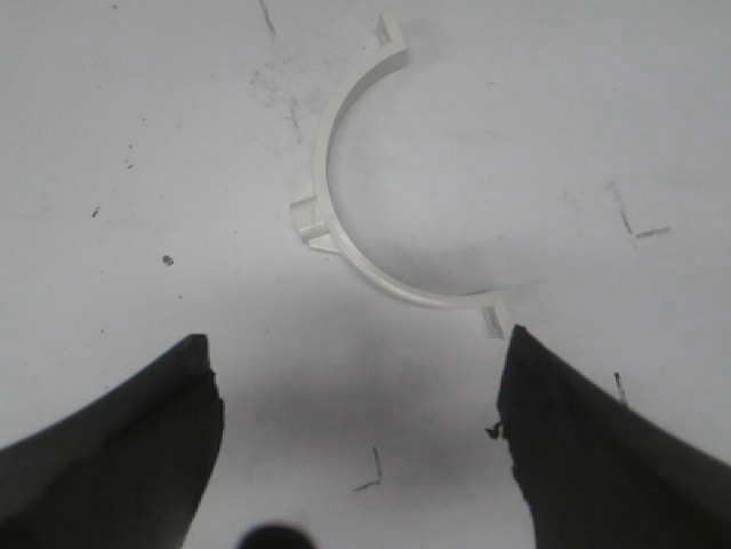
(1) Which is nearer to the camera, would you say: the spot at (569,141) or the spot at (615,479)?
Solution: the spot at (615,479)
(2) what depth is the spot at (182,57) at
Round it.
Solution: about 26 centimeters
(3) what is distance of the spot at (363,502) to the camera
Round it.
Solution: about 24 centimeters
